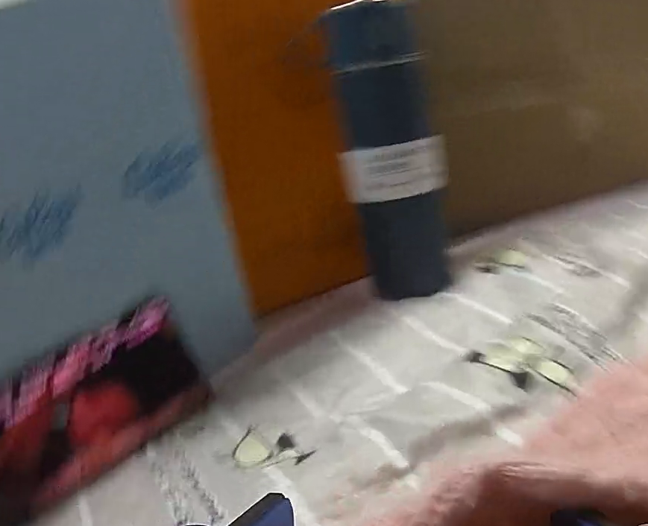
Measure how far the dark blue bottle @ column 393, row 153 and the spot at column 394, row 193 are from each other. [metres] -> around 0.028 metres
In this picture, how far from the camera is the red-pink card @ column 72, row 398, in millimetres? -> around 283 millimetres
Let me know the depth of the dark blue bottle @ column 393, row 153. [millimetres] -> around 381 millimetres
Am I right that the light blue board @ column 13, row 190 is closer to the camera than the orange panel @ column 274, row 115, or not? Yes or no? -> yes
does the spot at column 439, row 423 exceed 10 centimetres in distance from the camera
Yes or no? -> yes
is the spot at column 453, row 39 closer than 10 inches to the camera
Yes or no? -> no
